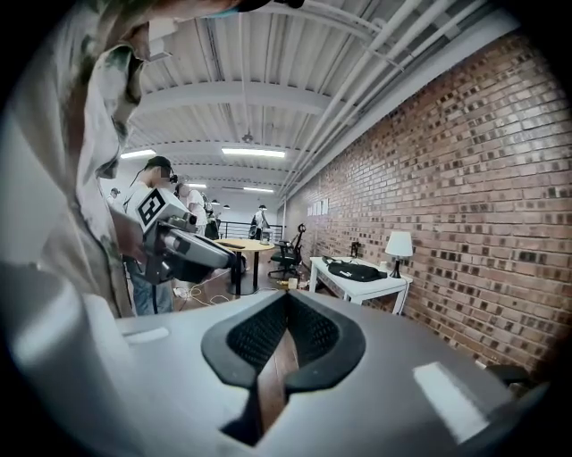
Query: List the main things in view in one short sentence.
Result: In view are a gripper, several people, a round-edged wooden table, a black office chair, a white table with a lamp and a dark item on it, and a brick wall.
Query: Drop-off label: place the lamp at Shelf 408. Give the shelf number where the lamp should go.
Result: 408
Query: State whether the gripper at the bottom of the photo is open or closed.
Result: Partly open
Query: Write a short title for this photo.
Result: Busy workshop with brick wall
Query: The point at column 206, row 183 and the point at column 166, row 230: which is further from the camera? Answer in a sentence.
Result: I'd go with the point at column 206, row 183.
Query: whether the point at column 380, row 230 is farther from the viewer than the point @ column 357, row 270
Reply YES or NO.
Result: YES.
